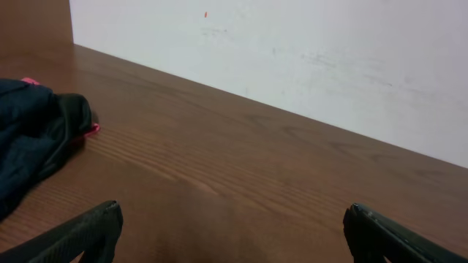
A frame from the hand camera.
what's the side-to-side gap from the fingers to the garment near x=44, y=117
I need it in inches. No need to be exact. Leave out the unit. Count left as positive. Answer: +9
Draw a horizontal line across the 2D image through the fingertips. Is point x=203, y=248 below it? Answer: yes
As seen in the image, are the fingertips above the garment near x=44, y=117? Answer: no
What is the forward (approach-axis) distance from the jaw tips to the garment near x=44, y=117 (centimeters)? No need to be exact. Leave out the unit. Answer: 20
